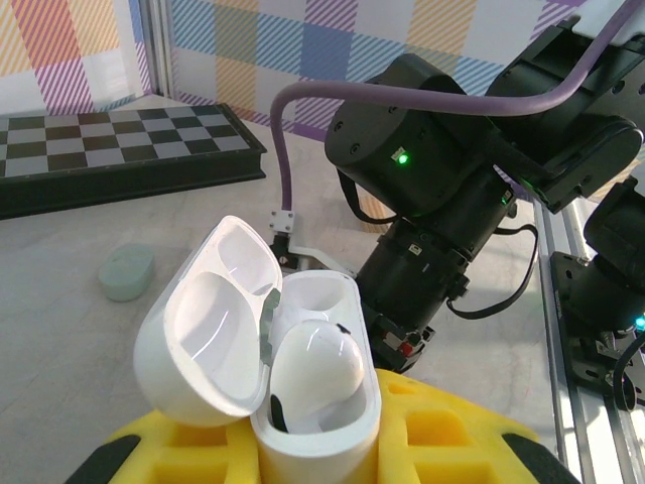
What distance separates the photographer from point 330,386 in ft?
0.196

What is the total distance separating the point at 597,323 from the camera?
0.388 metres

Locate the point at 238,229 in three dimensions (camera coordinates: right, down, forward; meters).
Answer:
(-0.019, -0.003, 0.096)

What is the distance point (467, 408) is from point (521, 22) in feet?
2.153

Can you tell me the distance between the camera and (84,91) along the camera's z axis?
2.183 feet

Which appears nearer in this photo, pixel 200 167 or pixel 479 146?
pixel 479 146

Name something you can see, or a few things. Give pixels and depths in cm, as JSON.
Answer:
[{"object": "open charging case", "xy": [302, 333], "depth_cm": 6.1}]

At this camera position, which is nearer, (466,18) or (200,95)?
(466,18)

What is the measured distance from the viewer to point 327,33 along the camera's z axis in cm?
66.3

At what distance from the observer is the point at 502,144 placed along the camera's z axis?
0.202 metres

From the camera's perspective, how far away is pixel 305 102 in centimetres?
74.3

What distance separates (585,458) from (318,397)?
345 mm

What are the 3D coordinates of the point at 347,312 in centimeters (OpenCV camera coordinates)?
(0.7, 1.6, 9.2)

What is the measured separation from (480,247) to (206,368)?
21.7 centimetres

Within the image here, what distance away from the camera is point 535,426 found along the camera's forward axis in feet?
1.036

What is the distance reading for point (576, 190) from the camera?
20.9 cm

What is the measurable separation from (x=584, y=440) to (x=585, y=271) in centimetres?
16.9

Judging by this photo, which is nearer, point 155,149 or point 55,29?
point 155,149
